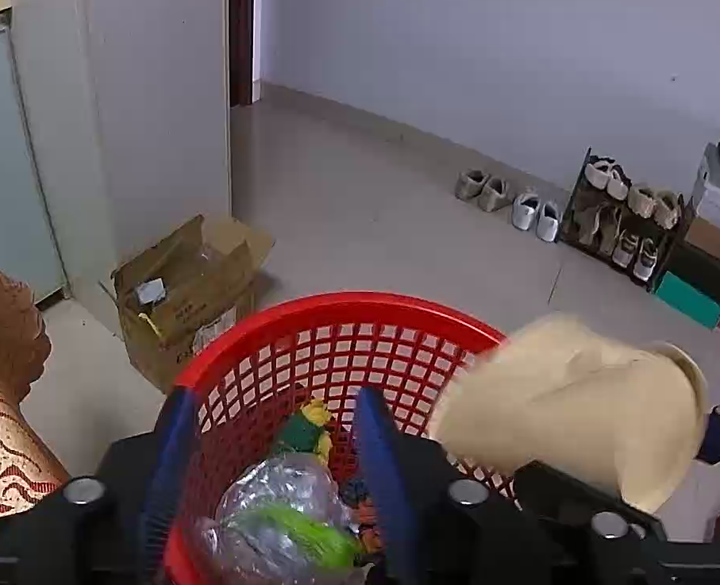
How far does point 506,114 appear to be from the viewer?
5.610 feet

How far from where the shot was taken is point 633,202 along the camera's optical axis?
1418 millimetres

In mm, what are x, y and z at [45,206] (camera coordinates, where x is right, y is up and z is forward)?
(-686, 191, 907)

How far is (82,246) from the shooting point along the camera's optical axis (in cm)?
91.3

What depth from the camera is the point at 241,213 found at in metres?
1.480

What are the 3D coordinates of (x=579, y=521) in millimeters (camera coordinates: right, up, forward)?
(43, -42, 78)

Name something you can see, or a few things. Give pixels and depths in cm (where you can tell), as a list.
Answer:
- red mesh basket [336, 341]
- cream paper cup [582, 405]
- open cardboard box [185, 294]: 87.3 cm

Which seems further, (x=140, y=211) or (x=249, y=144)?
(x=249, y=144)

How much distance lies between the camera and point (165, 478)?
85 mm

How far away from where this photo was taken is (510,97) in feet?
5.453

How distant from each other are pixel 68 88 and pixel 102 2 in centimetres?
16.5

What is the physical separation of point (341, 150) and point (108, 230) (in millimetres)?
1227

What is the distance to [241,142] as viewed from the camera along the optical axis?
6.071 ft

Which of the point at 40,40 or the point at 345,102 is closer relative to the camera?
the point at 40,40

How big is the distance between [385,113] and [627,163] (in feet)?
3.332

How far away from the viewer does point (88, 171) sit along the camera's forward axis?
0.746 meters

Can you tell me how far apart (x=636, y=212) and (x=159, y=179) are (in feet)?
4.654

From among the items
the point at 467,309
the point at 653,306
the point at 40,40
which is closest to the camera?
the point at 40,40
